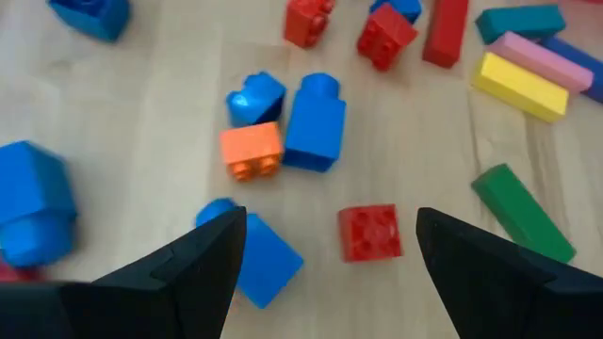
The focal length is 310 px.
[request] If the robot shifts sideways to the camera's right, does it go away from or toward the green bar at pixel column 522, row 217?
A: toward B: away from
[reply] A
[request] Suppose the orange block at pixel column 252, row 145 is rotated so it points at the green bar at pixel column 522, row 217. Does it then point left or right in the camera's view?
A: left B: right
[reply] B
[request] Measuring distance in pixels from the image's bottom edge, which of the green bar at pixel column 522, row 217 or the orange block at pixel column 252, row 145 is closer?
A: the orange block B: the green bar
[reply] B
